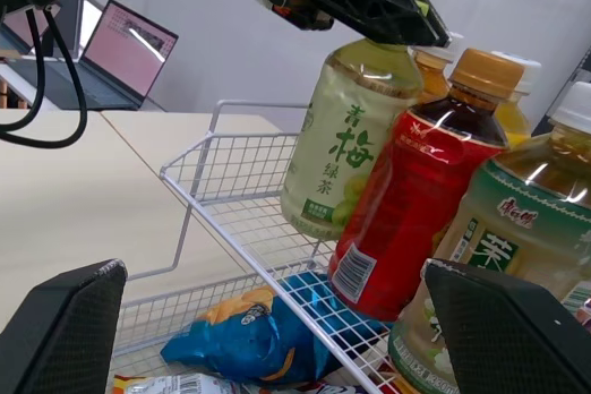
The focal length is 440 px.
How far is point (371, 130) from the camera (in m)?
0.245
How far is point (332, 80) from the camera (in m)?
0.246
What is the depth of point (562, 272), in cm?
16.8
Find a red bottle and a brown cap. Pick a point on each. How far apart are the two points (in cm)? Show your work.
Red bottle: pixel (440, 140), depth ≈ 20.8 cm
Brown cap: pixel (486, 73), depth ≈ 20.3 cm
Gap across the image ≈ 3.6 cm
Depth gap = 20.8 - 20.3 = 0.5 cm
Total distance = sqrt(gap across the image^2 + depth gap^2) = sqrt(3.6^2 + 0.5^2) = 3.6 cm
